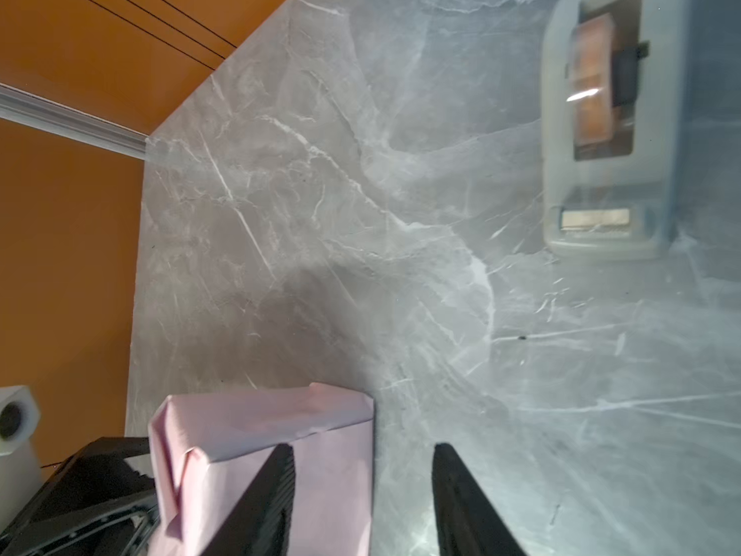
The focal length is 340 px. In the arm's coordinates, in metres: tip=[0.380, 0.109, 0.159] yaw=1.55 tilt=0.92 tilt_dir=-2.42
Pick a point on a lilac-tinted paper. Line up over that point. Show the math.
Lilac-tinted paper: pixel (214, 435)
Spot straight below the gripper: (519, 388)
Error right in the picture ≈ -0.131 m
Error up in the picture ≈ -0.022 m
Picture right, in the arm's axes = (cos(yaw), sin(yaw)) = (cos(1.55), sin(1.55)) = (0.021, 1.000)
Picture up, in the arm's axes = (-sin(yaw), cos(yaw)) = (-1.000, 0.021)
Move = error right × picture right + error up × picture up = -0.131 × (0.021, 1.000) + (-0.022) × (-1.000, 0.021) = (0.019, -0.131) m
Goal = tip + move = (0.380, 0.109) + (0.019, -0.131) = (0.399, -0.022) m
Distance to move = √(0.019² + (-0.131)²) = 0.132 m
Lined up before the move (within 0.02 m)? 0.132 ≥ 0.02, so no
